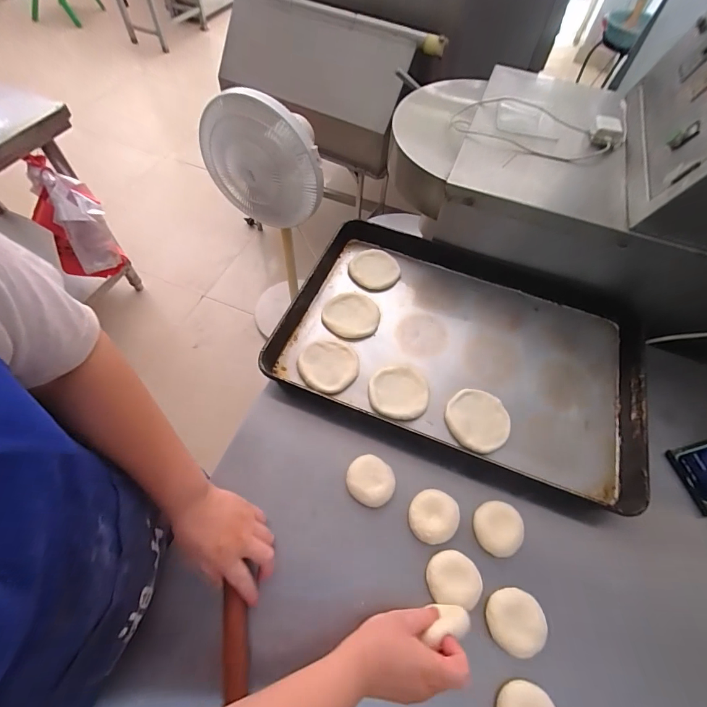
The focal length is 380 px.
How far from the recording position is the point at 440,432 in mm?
607

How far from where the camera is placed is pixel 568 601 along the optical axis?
65.7 cm

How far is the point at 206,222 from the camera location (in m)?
1.838

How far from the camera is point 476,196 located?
26.19 inches

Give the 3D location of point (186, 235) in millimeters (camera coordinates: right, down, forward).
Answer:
(-784, -552, 1775)

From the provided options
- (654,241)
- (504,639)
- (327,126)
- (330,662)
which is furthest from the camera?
(327,126)

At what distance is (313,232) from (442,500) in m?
1.768

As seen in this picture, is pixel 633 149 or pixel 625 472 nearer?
pixel 625 472

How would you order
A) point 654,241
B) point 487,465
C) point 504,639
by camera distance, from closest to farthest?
point 504,639 < point 487,465 < point 654,241

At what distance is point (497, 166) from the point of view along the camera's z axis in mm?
721

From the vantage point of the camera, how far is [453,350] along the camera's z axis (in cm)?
68.4

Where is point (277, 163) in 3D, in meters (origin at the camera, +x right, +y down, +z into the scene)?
(-0.181, -0.455, 0.906)

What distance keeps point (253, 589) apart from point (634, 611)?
609 millimetres

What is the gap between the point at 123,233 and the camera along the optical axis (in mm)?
1646

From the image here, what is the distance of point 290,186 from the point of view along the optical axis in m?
0.951

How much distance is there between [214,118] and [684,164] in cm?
91.4

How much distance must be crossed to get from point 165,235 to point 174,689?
1719 mm

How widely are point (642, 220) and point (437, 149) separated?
0.700m

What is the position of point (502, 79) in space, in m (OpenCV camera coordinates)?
(0.374, -0.687, 0.948)

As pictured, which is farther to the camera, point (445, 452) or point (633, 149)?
point (633, 149)

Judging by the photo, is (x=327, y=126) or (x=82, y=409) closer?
(x=82, y=409)

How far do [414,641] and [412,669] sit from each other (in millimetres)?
26

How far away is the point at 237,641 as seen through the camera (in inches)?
18.28
